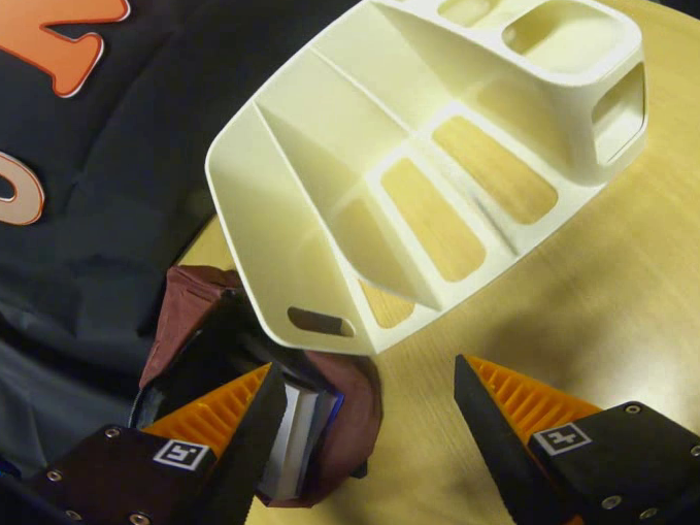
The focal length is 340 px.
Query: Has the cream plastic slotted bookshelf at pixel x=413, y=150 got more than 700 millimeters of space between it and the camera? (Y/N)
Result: N
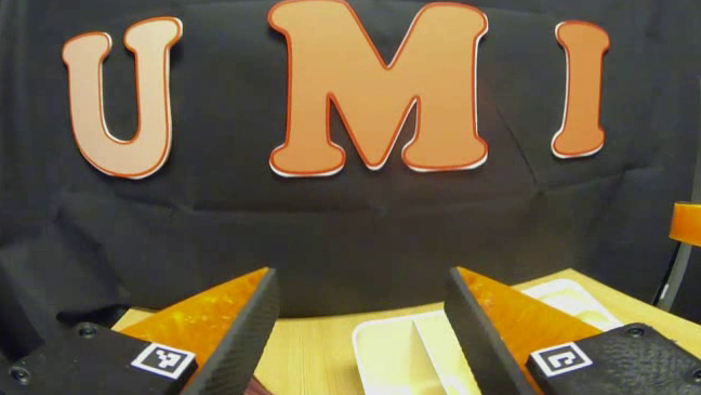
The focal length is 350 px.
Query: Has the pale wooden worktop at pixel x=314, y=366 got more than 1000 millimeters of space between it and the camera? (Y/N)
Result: N
